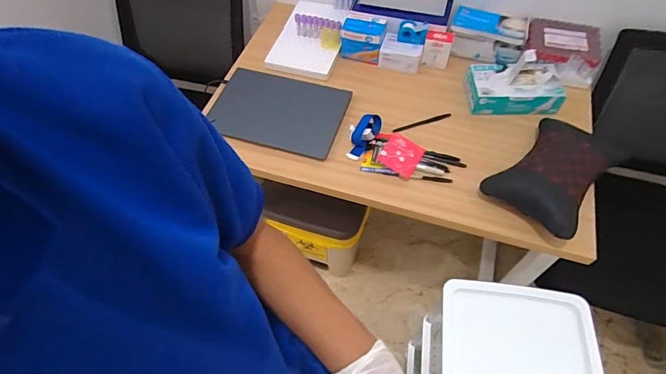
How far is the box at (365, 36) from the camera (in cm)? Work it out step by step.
Edge pixels: (365, 16), (357, 61)
Actual span across the view ≈ 11.7 cm
Apparent span = √((365 − 357)² + (61 − 16)²) = 46 px
Focal length ≈ 400 px
Depth = focal length × actual span / apparent span = 400 × 11.7 / 46 = 101.7 cm
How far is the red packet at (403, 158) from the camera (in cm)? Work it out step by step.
Edge pixels: (385, 136), (421, 157)
Actual span across the view ≈ 9.0 cm
Apparent span = √((421 − 385)² + (157 − 136)²) = 42 px
Depth = focal length × actual span / apparent span = 400 × 9.0 / 42 = 85.7 cm
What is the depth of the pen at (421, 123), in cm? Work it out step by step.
Edge pixels: (392, 132), (451, 114)
Actual span across the view ≈ 14.5 cm
Apparent span = √((451 − 392)² + (132 − 114)²) = 62 px
Depth = focal length × actual span / apparent span = 400 × 14.5 / 62 = 93.5 cm
